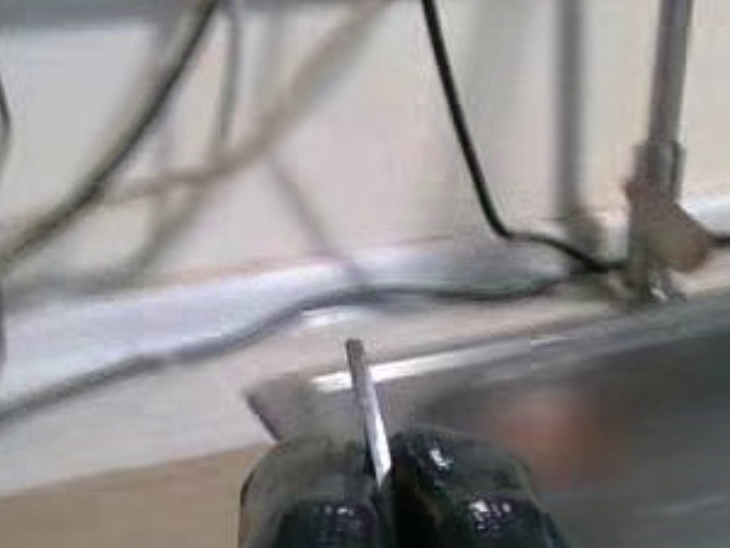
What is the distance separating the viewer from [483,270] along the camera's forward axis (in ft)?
1.968

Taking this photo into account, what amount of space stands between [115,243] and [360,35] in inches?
6.79

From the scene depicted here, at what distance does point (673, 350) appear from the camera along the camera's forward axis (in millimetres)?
556

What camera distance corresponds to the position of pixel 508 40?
22.81 inches

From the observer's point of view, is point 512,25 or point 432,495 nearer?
point 432,495

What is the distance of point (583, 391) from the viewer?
1.756ft

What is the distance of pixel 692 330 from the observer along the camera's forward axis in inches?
22.14

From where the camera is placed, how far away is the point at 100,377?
1.619 feet

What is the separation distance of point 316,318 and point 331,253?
0.041 metres

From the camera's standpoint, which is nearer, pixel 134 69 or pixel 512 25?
pixel 134 69

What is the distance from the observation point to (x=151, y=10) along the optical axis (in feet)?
1.603

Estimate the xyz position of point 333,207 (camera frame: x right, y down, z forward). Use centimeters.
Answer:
(-1.8, -3.6, 56.7)

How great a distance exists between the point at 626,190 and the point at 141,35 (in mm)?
267

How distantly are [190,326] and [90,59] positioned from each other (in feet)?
0.482

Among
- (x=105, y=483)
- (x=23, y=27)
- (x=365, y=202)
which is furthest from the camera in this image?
(x=365, y=202)

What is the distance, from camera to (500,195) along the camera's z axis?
610 mm

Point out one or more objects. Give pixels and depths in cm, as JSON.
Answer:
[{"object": "thin metal utensil", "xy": [374, 432], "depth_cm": 9.7}]

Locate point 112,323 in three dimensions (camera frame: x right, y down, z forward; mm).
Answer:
(-134, 28, 516)
